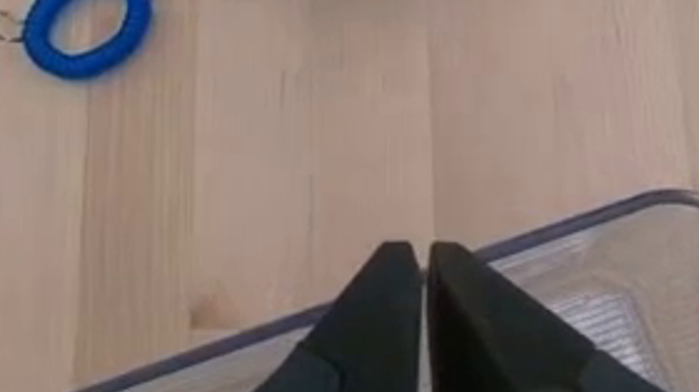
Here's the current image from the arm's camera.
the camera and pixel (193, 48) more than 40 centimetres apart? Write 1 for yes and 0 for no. 0
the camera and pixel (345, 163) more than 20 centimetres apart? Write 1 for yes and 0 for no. 1
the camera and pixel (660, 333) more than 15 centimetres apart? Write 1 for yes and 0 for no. 1
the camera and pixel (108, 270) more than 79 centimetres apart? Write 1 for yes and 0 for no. 0
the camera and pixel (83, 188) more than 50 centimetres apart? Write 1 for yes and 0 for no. 0
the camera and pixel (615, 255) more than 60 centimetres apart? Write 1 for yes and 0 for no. 0
